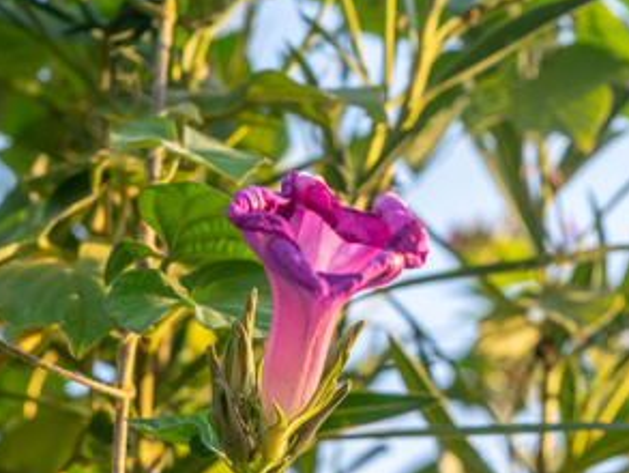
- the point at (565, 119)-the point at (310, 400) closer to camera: the point at (310, 400)
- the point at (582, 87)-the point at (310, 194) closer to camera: the point at (310, 194)
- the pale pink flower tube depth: 0.34 metres
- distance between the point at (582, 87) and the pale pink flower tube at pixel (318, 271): 0.28 metres
